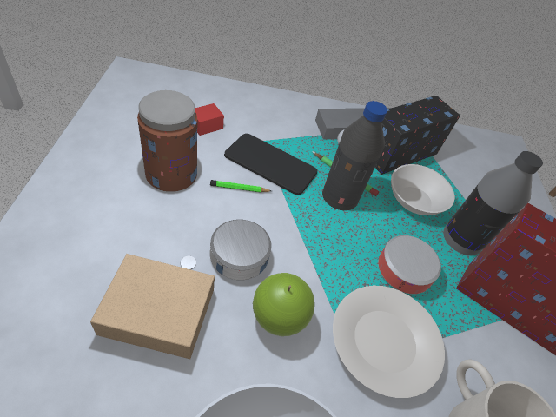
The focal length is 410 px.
how far apart the can at (409, 264) and the jar at (168, 140)
A rough figure will do. -> The distance separating the can at (409, 264) and the jar at (168, 140) is roughly 380 mm.
Distance from the mug at (501, 398) to the spot at (272, 161)? A rough figure will do. -> A string stretched from the spot at (272, 161) to the mug at (501, 398) would measure 472 mm.
whats closer to the camera the spot at (459, 161) or the mug at (501, 398) -> Between the spot at (459, 161) and the mug at (501, 398), the one closer to the camera is the mug at (501, 398).
Could you estimate how far the jar at (168, 140) is from the camera? A rough figure will do. -> The depth of the jar at (168, 140) is 562 mm.
In this picture, how far from the camera is the can at (409, 264)? A rough figure will do. -> Measured from the camera, the can at (409, 264) is 586 mm away.
Depth to the spot at (241, 54), please. A rough figure will do. -> The spot at (241, 54) appears at a camera distance of 2201 mm.
